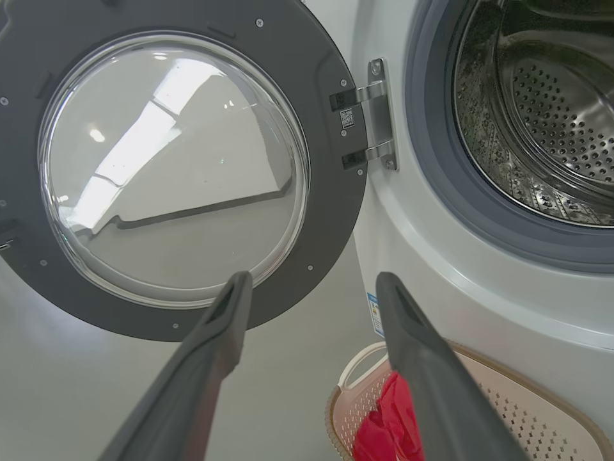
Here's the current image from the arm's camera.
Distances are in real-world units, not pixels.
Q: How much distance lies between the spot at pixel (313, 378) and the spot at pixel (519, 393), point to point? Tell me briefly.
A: Approximately 347 millimeters.
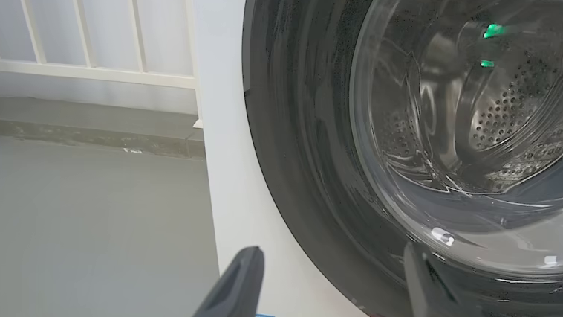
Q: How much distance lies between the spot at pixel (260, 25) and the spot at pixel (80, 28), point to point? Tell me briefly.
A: Approximately 993 millimeters.
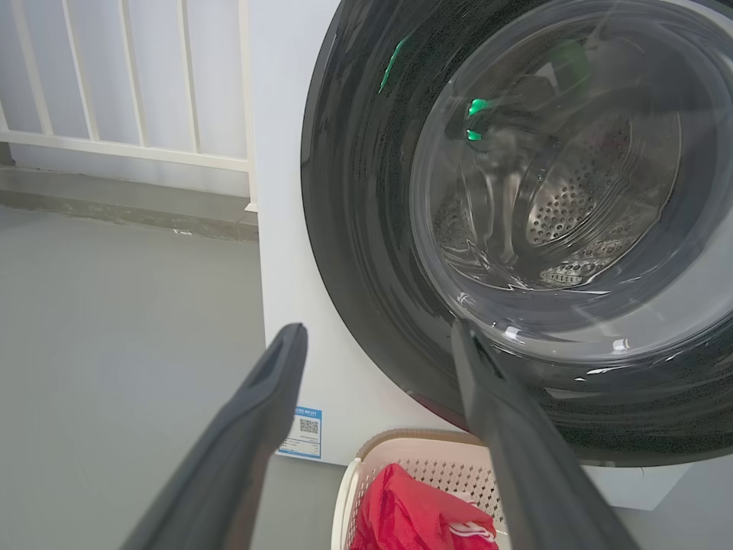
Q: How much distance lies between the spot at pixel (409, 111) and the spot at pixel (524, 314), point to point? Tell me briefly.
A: Approximately 237 millimeters.
